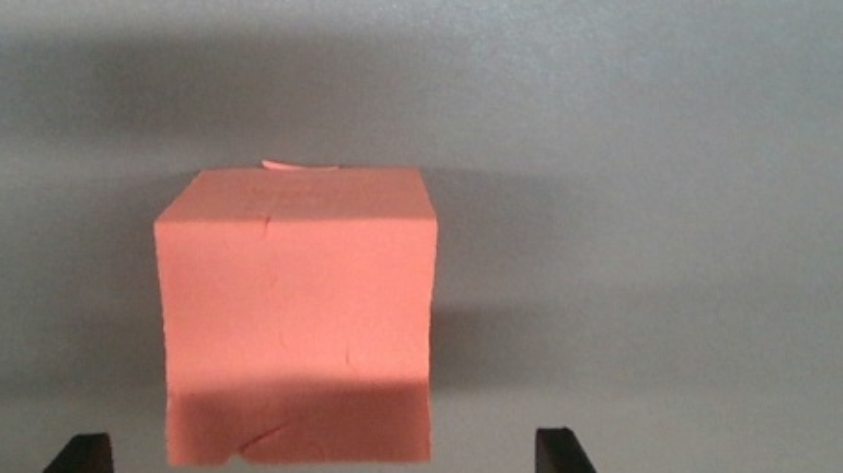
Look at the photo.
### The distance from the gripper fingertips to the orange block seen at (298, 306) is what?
Around 1.3 inches

